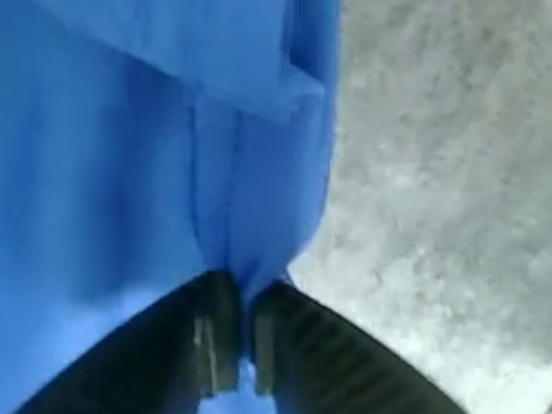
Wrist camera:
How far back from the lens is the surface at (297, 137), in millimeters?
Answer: 119
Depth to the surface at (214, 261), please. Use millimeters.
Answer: 131
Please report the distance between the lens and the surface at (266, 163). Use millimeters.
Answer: 122
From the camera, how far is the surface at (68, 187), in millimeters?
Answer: 115
